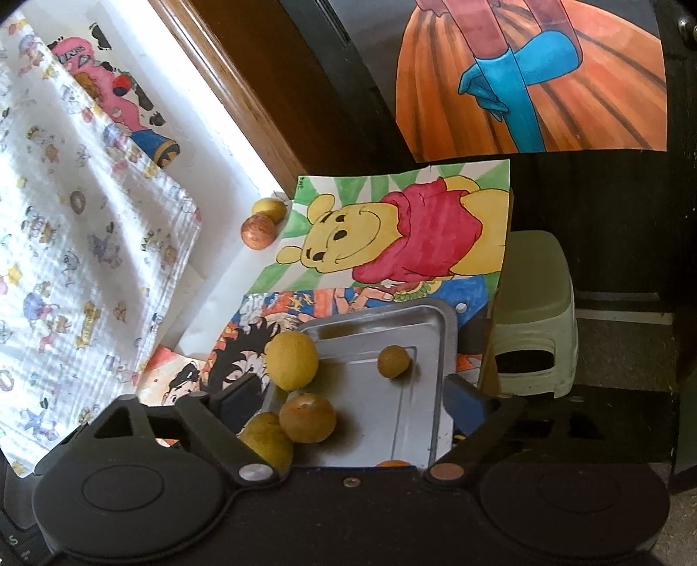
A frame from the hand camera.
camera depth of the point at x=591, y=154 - 18.5 in.
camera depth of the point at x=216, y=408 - 3.9 in.
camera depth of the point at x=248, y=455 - 2.4 in.
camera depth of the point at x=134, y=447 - 2.1 in.
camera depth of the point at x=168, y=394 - 17.2 in.
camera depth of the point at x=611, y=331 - 28.4 in.
